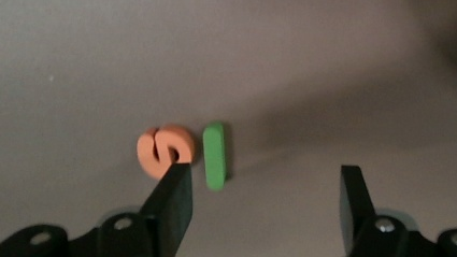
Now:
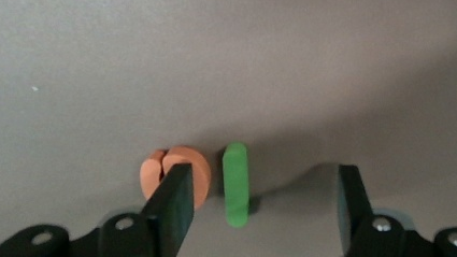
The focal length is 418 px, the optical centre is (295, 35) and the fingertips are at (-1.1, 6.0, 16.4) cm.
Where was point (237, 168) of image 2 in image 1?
[216, 142]
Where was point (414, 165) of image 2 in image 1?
[366, 144]
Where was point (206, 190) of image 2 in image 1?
[190, 161]
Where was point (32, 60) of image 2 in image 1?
[50, 55]
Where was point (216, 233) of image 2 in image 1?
[197, 196]
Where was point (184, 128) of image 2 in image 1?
[173, 110]
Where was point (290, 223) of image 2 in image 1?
[261, 186]
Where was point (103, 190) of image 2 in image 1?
[105, 164]
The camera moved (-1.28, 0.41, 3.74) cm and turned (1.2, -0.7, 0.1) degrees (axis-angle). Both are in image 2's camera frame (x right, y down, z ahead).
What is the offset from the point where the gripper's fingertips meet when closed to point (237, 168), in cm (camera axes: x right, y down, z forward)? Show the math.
Same point in image 1: (216, 142)
Lens distortion: small
With the camera's turn undone = (216, 142) rotated by (-1.2, 0.7, -0.1) degrees = (221, 151)
Disparity in y = 151 - 168 = -17 px
Pixels from centre = 151 - 35 = 116 px
Depth = (focal length * move down - pixels from centre * move ahead) / disparity = (418 * 0.41 - 116 * 3.74) / (-17) = (171.38 - 433.84) / (-17) = -262.46 / (-17) = 15.4 cm
Right of the camera = (x - centre x) * depth / focal length = (237 - 295) * 15.4 / 418 = -2.1 cm
Down from the camera = (y - centre y) * depth / focal length = (168 - 35) * 15.4 / 418 = 4.9 cm
From the fingertips = (right, down, depth) - fingertips = (-2.1, 4.9, 15.4) - (-1.1, 6.0, 16.4) = (-1.0, -1.1, -1.0) cm
Is that point where the fingertips would close? maybe
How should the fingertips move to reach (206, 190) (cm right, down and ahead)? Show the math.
Same point in image 1: (190, 161)
Lens distortion: small
With the camera's turn undone = (190, 161) rotated by (-1.2, 0.7, -0.1) degrees = (195, 170)
Disparity in y = 170 - 190 = -20 px
Pixels from centre = 170 - 35 = 135 px
Depth = (focal length * move down - pixels from centre * move ahead) / disparity = (418 * 0.41 - 135 * 3.74) / (-20) = (171.38 - 504.9) / (-20) = -333.52 / (-20) = 16.7 cm
Right of the camera = (x - centre x) * depth / focal length = (206 - 295) * 16.7 / 418 = -3.6 cm
Down from the camera = (y - centre y) * depth / focal length = (190 - 35) * 16.7 / 418 = 6.2 cm
From the fingertips = (right, down, depth) - fingertips = (-3.6, 6.2, 16.7) - (-1.1, 6.0, 16.4) = (-2.5, 0.2, 0.3) cm
Is that point where the fingertips would close? maybe
